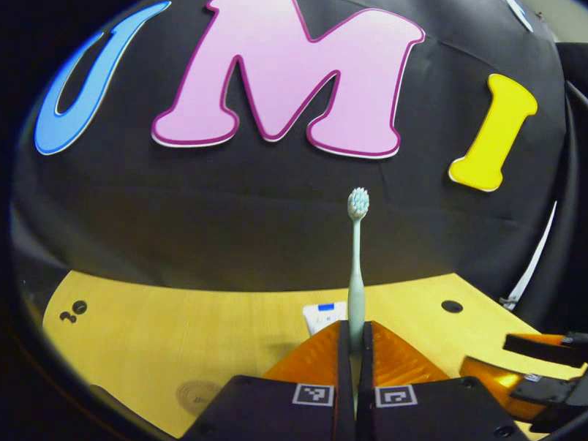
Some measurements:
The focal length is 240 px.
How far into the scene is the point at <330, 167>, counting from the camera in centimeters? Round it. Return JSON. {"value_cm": 34}
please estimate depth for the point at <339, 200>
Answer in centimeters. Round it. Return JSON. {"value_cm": 37}
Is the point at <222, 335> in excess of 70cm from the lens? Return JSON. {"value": false}
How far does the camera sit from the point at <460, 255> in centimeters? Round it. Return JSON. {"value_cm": 48}
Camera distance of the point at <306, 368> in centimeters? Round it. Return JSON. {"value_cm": 8}
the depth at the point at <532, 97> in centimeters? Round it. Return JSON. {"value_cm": 26}
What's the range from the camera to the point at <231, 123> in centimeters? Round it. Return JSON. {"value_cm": 28}
